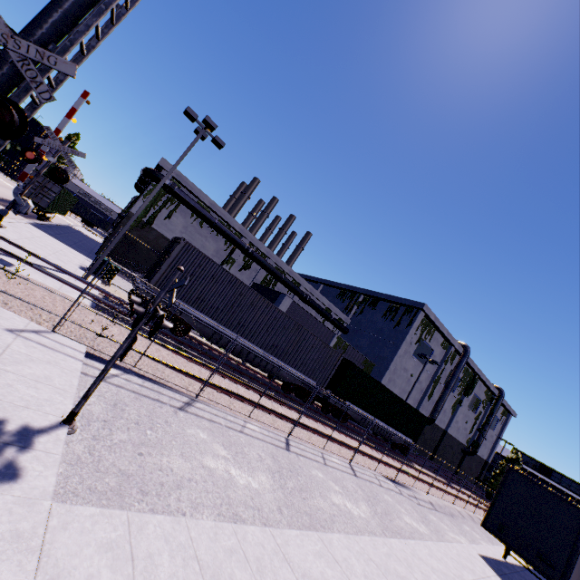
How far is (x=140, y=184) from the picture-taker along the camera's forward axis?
3178 cm

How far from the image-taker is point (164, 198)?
28141mm

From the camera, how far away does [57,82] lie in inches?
234

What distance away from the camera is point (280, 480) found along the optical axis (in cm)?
761

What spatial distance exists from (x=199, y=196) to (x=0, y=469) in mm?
28705

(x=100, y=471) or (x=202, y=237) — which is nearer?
(x=100, y=471)

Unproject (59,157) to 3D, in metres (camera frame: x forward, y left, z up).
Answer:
(71.31, 56.72, 32.65)

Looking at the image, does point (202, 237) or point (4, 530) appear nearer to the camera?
point (4, 530)

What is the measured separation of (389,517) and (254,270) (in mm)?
27039

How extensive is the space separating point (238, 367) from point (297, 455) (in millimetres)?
8195

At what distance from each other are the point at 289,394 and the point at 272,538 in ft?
43.6

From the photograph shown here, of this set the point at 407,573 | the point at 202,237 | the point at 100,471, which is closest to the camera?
the point at 100,471

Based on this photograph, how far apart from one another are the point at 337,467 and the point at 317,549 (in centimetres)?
664

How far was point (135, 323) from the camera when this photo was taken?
4230 mm

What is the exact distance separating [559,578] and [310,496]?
980 centimetres

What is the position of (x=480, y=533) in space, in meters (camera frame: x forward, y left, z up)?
(17.61, -11.58, -14.78)

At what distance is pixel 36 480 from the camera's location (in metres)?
3.21

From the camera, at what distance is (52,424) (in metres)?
4.11

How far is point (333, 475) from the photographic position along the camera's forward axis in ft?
33.7

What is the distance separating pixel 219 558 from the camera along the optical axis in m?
3.73

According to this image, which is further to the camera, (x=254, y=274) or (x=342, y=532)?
(x=254, y=274)

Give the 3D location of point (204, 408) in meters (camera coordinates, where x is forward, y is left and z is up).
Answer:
(8.55, 2.53, -3.49)

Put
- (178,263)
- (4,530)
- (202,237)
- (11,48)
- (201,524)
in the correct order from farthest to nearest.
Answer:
1. (202,237)
2. (178,263)
3. (11,48)
4. (201,524)
5. (4,530)
